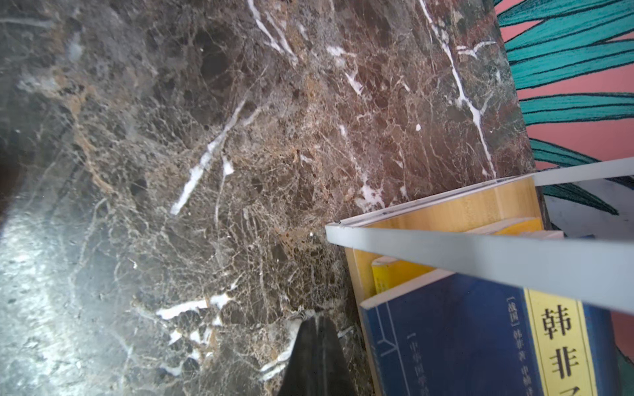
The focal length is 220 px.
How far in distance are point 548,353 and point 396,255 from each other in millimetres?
115

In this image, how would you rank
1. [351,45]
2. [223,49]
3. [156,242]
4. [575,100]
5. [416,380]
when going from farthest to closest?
[575,100] → [351,45] → [223,49] → [156,242] → [416,380]

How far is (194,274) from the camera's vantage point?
0.14m

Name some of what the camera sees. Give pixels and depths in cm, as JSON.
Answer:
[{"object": "yellow label", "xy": [560, 343], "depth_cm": 12.3}]

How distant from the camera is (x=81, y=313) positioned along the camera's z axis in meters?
0.12

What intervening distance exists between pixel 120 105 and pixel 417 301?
19.3 centimetres

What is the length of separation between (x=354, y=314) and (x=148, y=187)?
0.529 feet

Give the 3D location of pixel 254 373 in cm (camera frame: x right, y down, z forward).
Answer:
(-3.8, 10.1, 14.3)

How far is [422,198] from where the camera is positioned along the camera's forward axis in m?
0.20

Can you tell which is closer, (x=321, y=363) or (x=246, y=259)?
(x=321, y=363)

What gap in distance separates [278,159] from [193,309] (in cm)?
10.5

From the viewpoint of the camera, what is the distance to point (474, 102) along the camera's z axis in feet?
0.79

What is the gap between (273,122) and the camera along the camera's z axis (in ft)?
0.53

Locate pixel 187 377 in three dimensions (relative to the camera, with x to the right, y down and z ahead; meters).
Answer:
(-0.075, 0.095, 0.130)

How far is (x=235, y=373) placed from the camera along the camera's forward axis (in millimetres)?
139

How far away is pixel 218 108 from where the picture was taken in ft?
0.49

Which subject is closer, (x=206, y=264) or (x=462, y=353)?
(x=462, y=353)

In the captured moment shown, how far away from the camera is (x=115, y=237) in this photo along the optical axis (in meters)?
0.12
